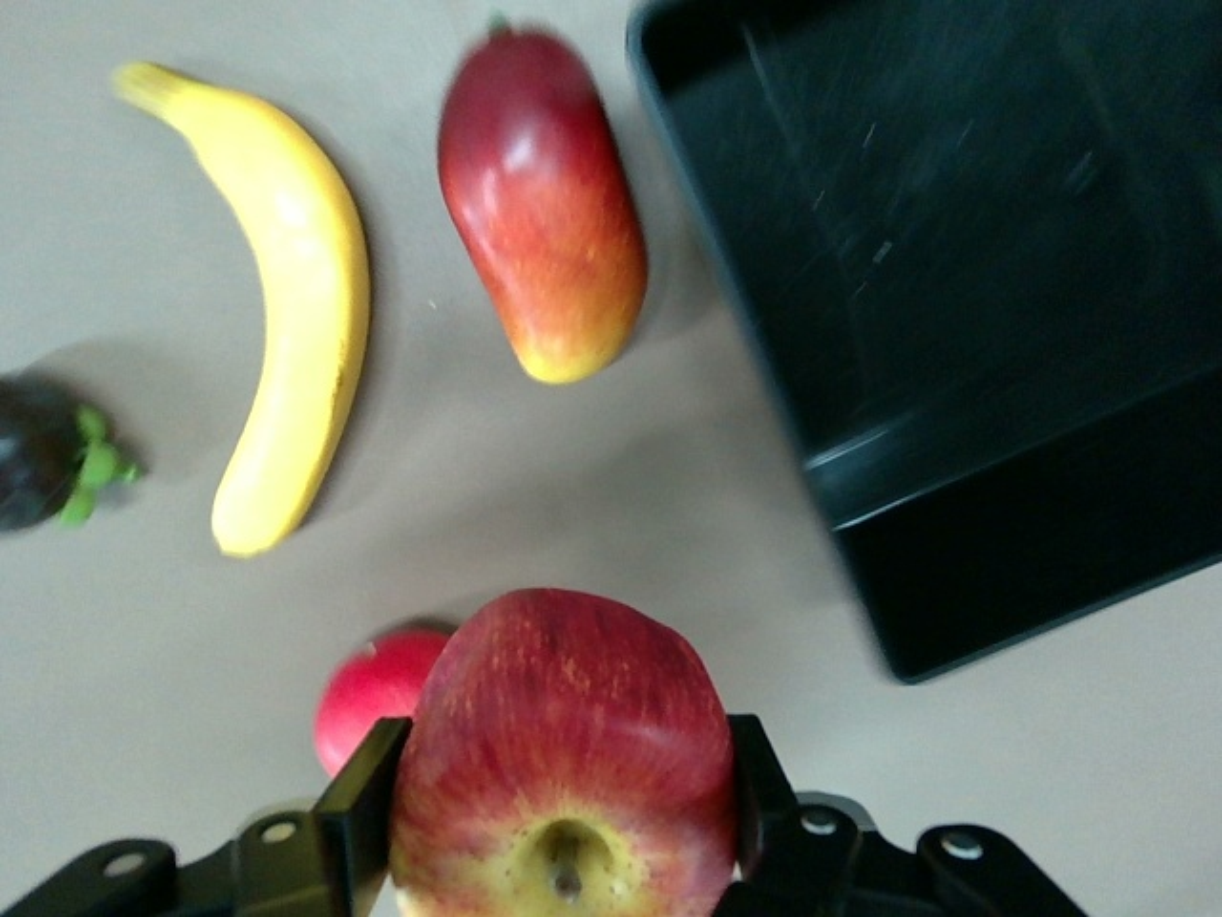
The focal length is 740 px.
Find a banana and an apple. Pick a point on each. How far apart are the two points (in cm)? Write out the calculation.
Banana: at (287, 191), depth ~ 25.7 cm
Apple: at (566, 782), depth ~ 12.5 cm
Offset across the image ~ 18.4 cm
Depth offset = 25.7 - 12.5 = 13.2 cm
Straight-line distance = sqrt(offset across the image**2 + depth offset**2) = sqrt(18.4**2 + 13.2**2) = 22.6 cm
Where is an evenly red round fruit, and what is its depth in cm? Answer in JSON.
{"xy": [375, 682], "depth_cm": 32.0}
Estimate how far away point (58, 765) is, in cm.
38.4
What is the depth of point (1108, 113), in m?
0.288
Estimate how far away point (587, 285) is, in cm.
25.4
